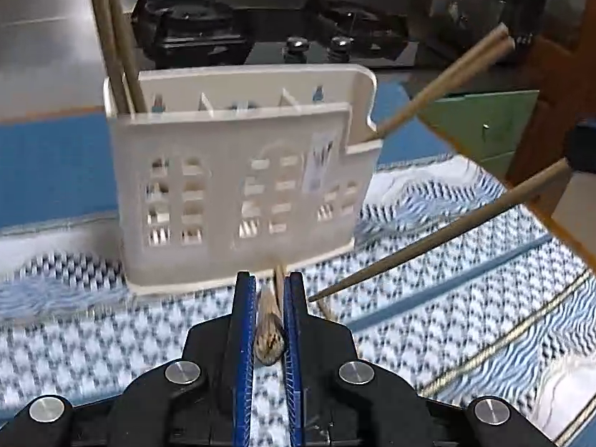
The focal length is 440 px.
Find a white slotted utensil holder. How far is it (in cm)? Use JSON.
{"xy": [248, 168], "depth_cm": 26.9}
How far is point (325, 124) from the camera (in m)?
0.272
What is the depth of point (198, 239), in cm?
29.2
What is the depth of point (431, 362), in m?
0.283
